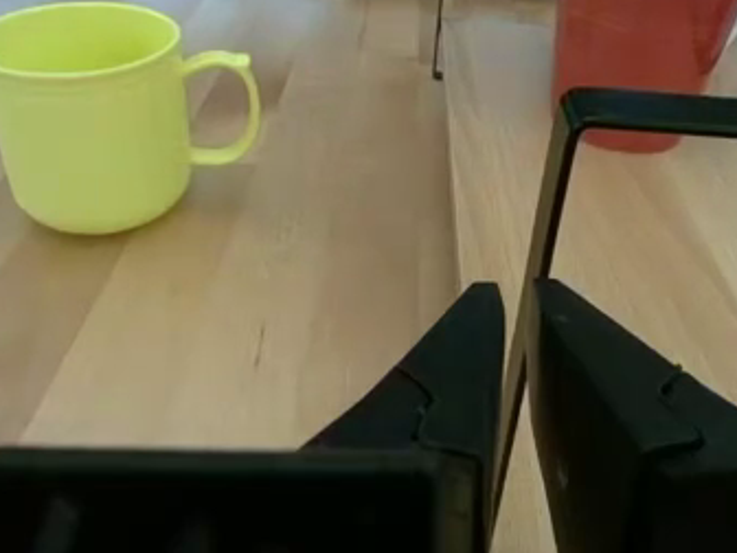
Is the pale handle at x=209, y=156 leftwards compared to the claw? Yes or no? yes
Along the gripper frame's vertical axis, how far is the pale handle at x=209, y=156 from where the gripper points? 0.062m down
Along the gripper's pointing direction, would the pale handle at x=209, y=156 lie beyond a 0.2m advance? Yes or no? yes
